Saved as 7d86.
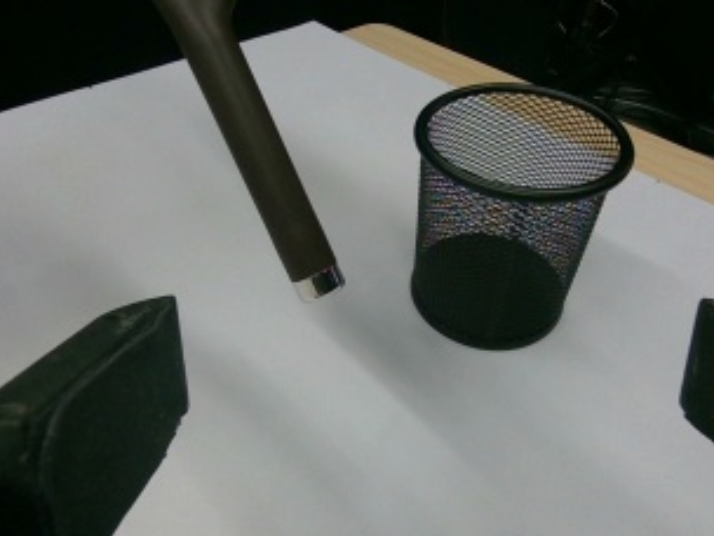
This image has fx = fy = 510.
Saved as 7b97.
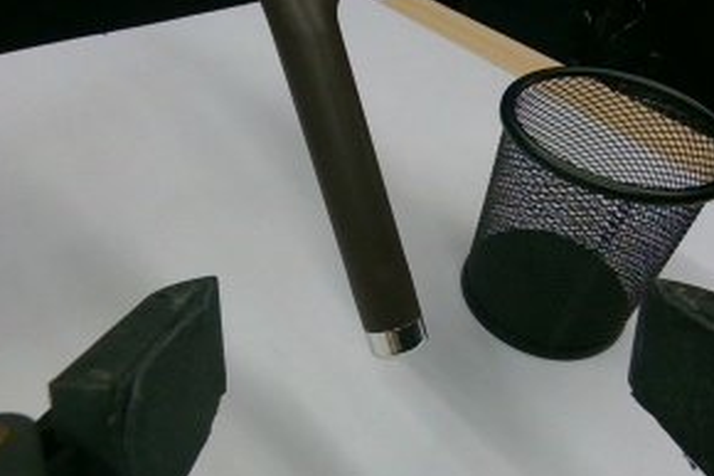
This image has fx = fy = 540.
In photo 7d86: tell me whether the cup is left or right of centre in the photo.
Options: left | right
right
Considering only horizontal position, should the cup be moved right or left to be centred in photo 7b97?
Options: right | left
left
